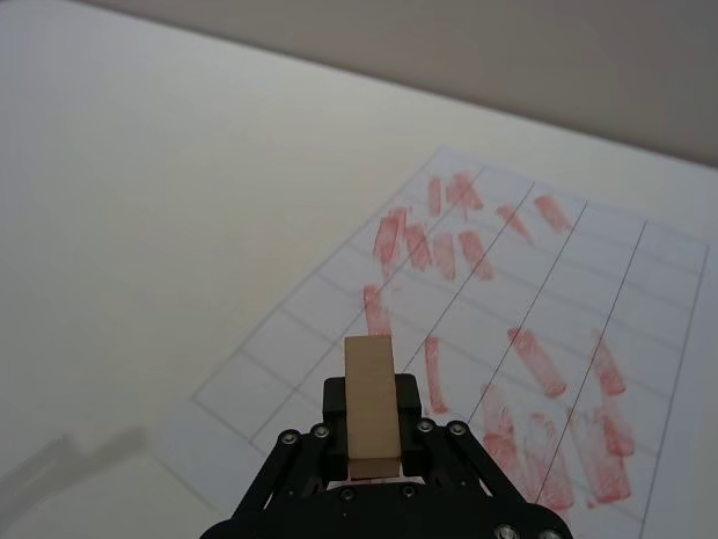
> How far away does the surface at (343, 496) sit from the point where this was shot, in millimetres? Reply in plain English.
The z-distance from the camera to the surface at (343, 496) is 119 mm.
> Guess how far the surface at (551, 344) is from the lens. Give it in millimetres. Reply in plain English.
Relative to the camera, the surface at (551, 344) sits at a depth of 244 mm.
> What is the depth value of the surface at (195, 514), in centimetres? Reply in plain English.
Measured from the camera, the surface at (195, 514) is 18.8 cm away.
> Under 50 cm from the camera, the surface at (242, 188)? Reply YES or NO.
YES
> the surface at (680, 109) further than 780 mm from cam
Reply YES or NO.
NO
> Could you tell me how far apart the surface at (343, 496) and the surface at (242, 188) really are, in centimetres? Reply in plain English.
The surface at (343, 496) and the surface at (242, 188) are 25.4 cm apart.
